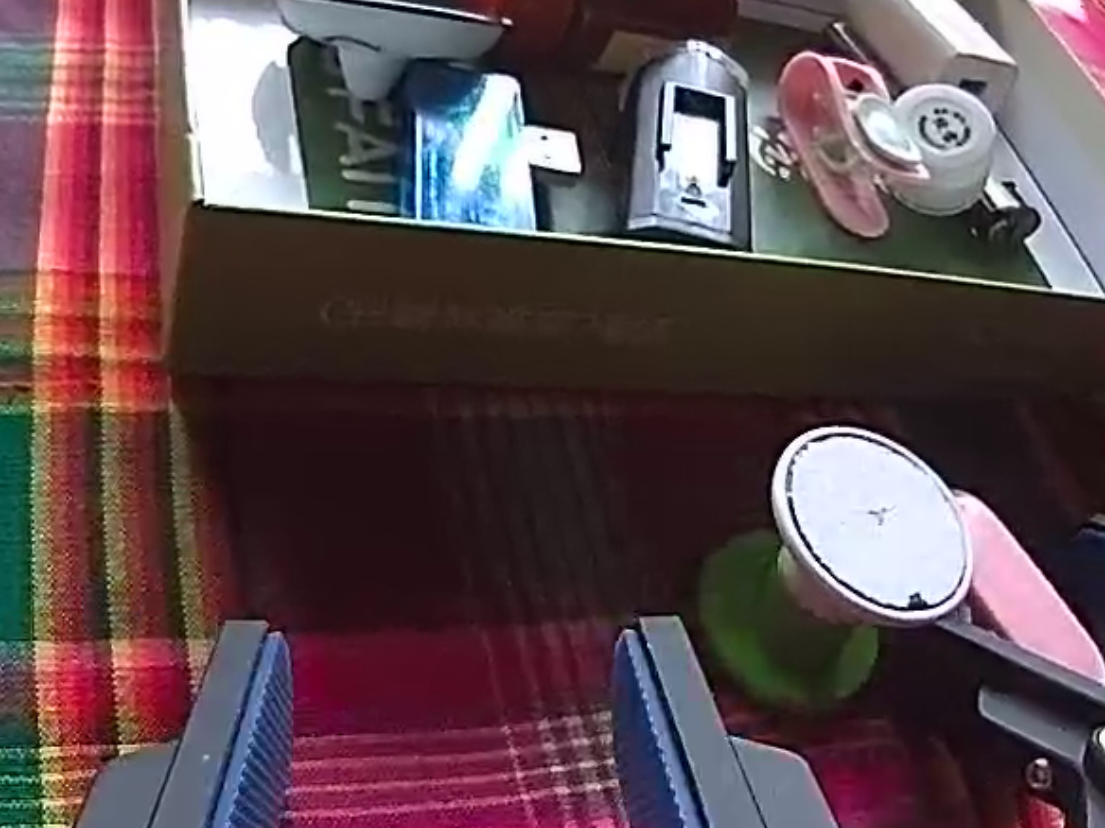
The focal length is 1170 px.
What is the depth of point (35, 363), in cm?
17.2
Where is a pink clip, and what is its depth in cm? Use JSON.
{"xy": [839, 121], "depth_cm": 25.3}
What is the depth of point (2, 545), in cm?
15.3
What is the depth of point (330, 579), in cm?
16.5
